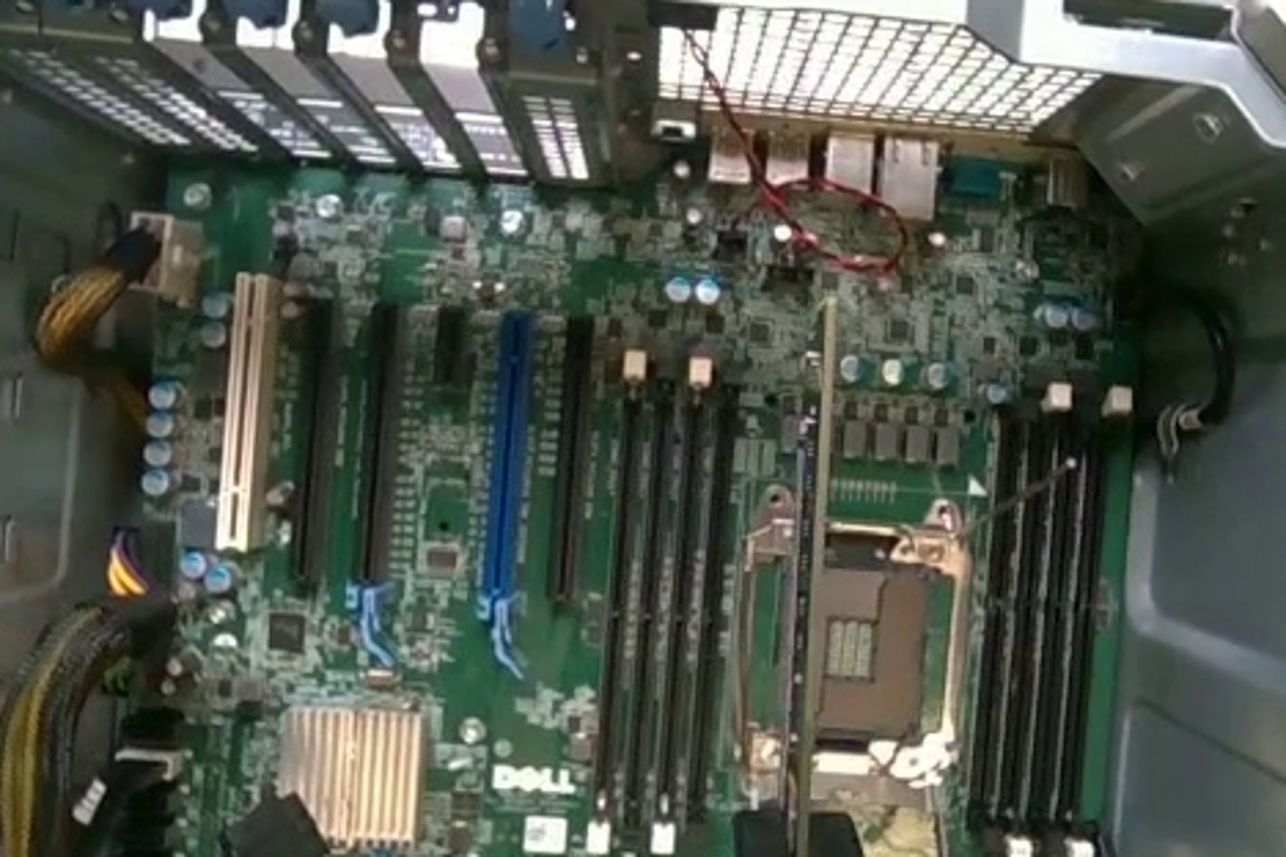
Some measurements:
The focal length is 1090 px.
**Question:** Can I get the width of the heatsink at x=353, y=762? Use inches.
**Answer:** 1.7 in

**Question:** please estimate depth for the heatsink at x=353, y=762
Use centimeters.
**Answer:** 34.2 cm

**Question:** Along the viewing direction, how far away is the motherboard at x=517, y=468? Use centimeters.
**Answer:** 34.5 cm

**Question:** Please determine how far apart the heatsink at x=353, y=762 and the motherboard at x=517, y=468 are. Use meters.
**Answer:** 0.107 m

